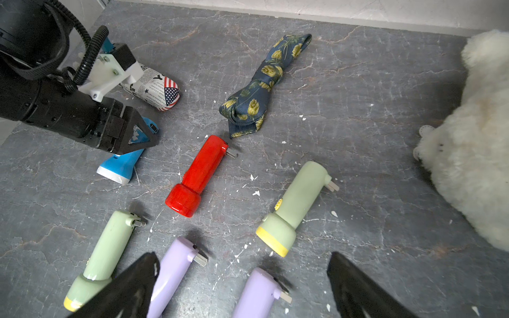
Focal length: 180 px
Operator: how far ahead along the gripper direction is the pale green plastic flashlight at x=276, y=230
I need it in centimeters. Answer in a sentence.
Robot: The remaining forward travel before the fingers are even with the pale green plastic flashlight at x=276, y=230 is 9.3cm.
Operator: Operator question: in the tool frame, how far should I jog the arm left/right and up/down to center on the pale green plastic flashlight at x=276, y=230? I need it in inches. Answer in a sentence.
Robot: The alignment correction needed for the pale green plastic flashlight at x=276, y=230 in the gripper's own frame is 1.4in to the right and 3.1in down.
